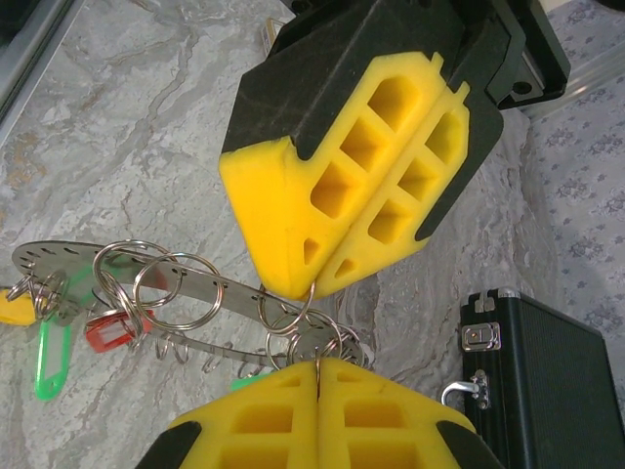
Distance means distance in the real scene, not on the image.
**Could you work out the distance between the point at [478, 427] and the point at [489, 227]?**
That's roughly 27.3 cm.

**What's the camera's distance to the point at [489, 227]?**
It's roughly 52.7 cm from the lens.

**Which of the point at [376, 418] and the point at [200, 396] is at the front, depth-wise?**
The point at [376, 418], it seems.

**Range to the point at [478, 427]?**
The camera is 35.6 cm from the point at [478, 427].

**What is the depth value of the point at [396, 167]?**
About 9.0 cm from the camera.

**distance camera the point at [62, 104]**
Around 25.4 cm.

**What's the camera's distance to the point at [256, 137]?**
Approximately 8.9 cm.

**Quick check: how far is the point at [376, 418] from the point at [256, 137]?**
Around 6.5 cm, point to point.

